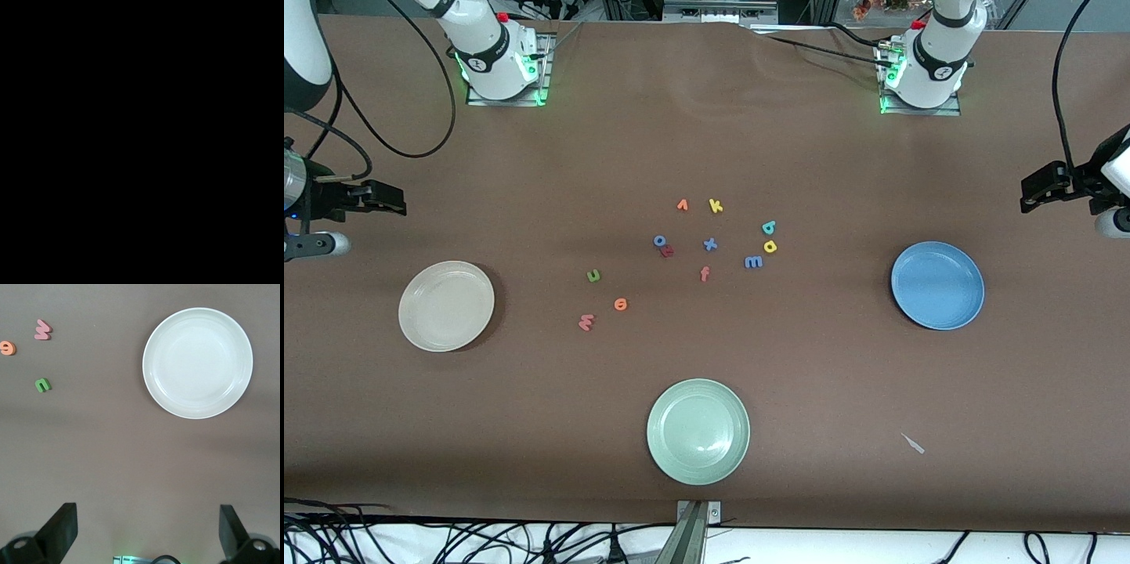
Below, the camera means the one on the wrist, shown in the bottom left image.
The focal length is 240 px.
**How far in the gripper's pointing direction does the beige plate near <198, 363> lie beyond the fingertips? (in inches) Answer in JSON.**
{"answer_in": 12.0}

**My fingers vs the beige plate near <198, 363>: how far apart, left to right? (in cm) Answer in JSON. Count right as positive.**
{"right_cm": 7.3}

